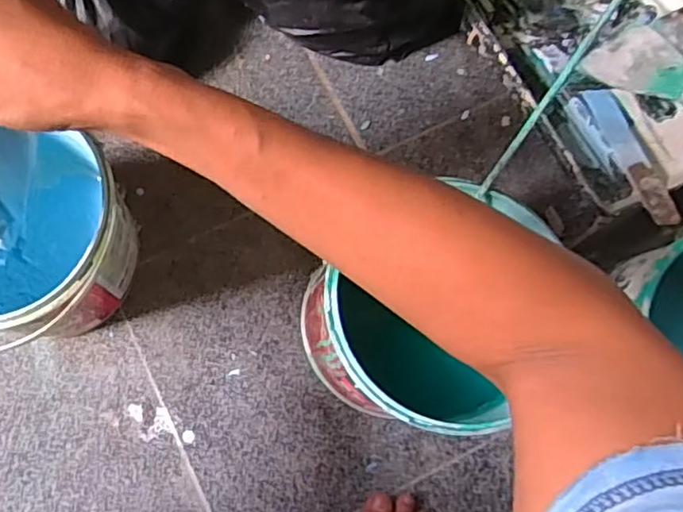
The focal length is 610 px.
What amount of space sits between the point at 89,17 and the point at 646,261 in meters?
0.508

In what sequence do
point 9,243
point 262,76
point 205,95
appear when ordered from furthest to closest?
point 262,76
point 9,243
point 205,95

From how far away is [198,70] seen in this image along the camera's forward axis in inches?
25.83

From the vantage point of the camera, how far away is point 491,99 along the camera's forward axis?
707 millimetres

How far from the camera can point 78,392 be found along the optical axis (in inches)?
22.32

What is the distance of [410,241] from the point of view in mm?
262

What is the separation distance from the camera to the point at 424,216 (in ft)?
0.850

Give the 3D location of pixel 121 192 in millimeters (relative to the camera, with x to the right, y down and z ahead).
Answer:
(-232, -67, 609)

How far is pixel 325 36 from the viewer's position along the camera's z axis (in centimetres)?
62.9

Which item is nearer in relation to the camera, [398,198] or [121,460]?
[398,198]

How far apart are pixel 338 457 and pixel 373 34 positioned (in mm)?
426

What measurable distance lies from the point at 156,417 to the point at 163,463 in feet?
0.138

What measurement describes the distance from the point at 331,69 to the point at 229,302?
0.283 m

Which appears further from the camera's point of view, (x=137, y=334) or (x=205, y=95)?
(x=137, y=334)

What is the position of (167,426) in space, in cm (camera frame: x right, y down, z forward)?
(-17.0, 16.4, 57.7)

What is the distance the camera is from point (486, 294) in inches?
10.52

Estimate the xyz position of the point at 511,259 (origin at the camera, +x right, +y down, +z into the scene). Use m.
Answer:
(0.067, 0.001, 0.271)

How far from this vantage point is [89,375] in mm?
572

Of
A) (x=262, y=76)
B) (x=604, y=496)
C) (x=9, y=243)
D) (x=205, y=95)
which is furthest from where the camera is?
(x=262, y=76)

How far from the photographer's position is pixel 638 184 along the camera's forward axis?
0.637 metres

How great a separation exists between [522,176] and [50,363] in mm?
529

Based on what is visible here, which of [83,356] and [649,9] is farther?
[649,9]

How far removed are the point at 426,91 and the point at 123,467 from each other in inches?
19.82
